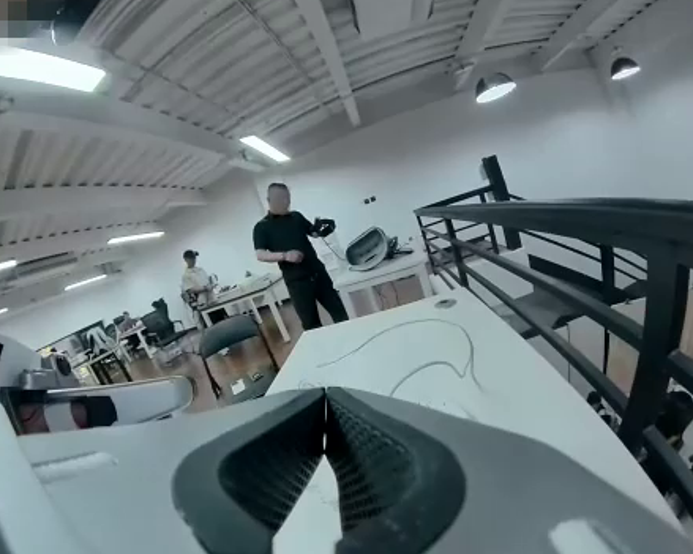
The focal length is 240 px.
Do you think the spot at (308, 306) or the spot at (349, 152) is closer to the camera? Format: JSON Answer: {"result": "spot at (308, 306)"}
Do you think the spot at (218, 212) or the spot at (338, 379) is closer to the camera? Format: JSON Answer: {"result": "spot at (338, 379)"}
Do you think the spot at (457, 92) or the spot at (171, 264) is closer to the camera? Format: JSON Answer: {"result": "spot at (457, 92)"}
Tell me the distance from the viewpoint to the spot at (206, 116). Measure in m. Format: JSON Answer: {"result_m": 2.10}
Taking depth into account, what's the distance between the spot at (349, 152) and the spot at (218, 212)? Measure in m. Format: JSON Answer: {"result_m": 2.66}
